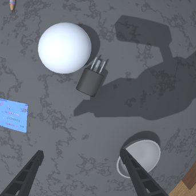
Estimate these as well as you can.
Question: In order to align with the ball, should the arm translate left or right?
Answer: left

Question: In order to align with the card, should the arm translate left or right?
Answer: left

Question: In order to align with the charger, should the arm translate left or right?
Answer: right

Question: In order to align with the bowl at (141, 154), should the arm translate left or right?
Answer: right

